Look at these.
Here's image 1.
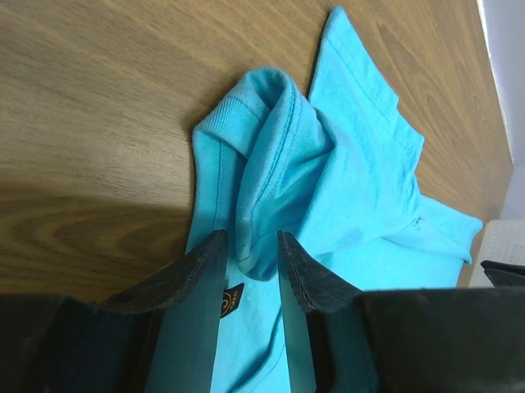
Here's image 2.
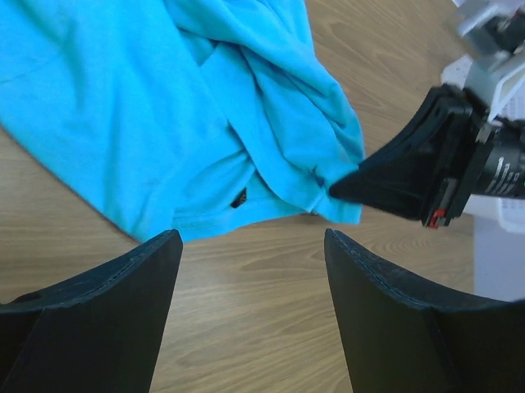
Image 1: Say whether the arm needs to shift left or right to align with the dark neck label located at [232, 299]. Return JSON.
{"value": "left"}
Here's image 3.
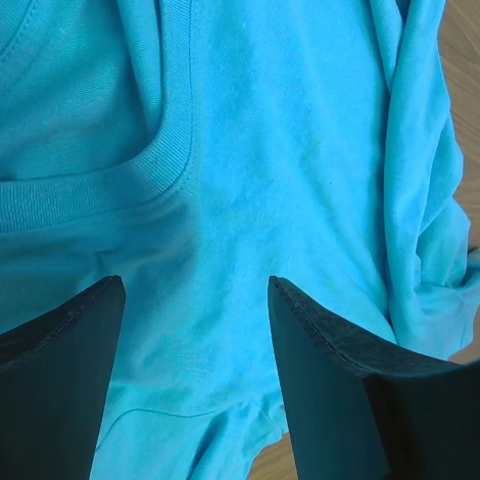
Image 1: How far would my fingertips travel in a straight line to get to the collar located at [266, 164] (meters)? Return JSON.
{"value_m": 0.034}
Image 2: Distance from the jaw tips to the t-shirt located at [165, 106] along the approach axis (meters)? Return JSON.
{"value_m": 0.128}
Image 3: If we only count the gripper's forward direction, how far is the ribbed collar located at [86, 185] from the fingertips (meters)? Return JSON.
{"value_m": 0.026}
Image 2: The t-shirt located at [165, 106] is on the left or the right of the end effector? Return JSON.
{"value": "left"}
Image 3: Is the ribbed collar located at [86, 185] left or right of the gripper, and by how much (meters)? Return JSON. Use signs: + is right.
{"right_m": -0.040}
